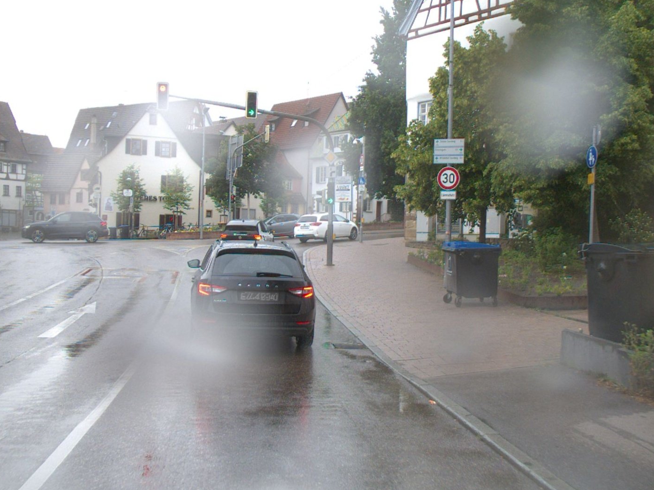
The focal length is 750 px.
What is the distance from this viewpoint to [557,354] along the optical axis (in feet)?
31.8

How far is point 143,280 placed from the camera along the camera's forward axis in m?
21.0

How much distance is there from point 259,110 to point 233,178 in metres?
20.8

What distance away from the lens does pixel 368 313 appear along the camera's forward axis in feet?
51.0

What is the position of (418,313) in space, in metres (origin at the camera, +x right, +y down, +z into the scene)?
(1.83, 1.30, 15.04)

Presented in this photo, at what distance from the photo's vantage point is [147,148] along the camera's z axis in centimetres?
6549

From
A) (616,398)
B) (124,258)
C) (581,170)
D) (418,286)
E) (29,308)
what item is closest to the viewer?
(616,398)

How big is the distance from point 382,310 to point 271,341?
624 cm

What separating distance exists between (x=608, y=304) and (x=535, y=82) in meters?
9.77

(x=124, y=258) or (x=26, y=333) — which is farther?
(x=124, y=258)

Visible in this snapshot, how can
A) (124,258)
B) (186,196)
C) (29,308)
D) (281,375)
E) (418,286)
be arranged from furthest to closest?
1. (186,196)
2. (124,258)
3. (418,286)
4. (29,308)
5. (281,375)

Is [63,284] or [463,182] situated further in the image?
[463,182]

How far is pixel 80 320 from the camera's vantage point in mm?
13160

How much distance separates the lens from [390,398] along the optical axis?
761 centimetres

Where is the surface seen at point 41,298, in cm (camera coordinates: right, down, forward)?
(-625, 111, 1646)

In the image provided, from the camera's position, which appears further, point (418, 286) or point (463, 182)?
point (463, 182)

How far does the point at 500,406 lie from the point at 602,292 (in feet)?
9.11

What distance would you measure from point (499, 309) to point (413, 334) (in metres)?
3.65

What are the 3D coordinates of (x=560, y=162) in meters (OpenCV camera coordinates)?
(4.75, -1.61, 15.35)

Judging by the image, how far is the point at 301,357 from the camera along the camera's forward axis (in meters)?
9.87

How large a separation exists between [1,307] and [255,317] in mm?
7242

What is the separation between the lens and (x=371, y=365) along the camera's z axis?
9.70 m

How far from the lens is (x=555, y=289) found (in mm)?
15831
